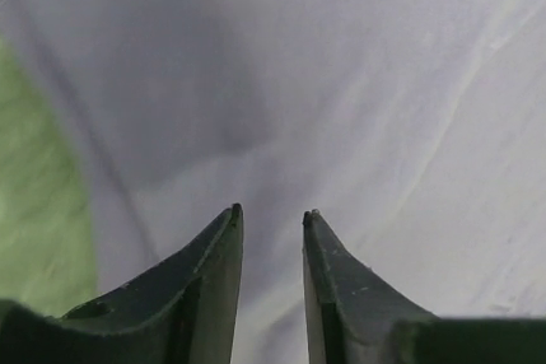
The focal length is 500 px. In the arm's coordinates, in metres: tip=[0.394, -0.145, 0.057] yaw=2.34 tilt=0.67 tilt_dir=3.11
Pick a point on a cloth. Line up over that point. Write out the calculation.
Cloth: pixel (437, 50)
Where the gripper would land: (217, 164)
Error right in the image ≈ 0.101 m
Error up in the image ≈ 0.033 m
Image right, in the arm's axes = (cos(yaw), sin(yaw)) = (cos(2.34), sin(2.34)) = (-0.696, 0.718)
Image up, in the arm's axes = (-sin(yaw), cos(yaw)) = (-0.718, -0.696)
Move = error right · image right + error up · image up = 0.101 · (-0.696, 0.718) + 0.033 · (-0.718, -0.696) = (-0.094, 0.050) m
Target = tip + move = (0.394, -0.145) + (-0.094, 0.050) = (0.300, -0.095) m
Distance to move = √((-0.094)² + 0.050²) = 0.106 m
Lined up before the move (within 0.02 m)? 0.106 ≥ 0.02, so no
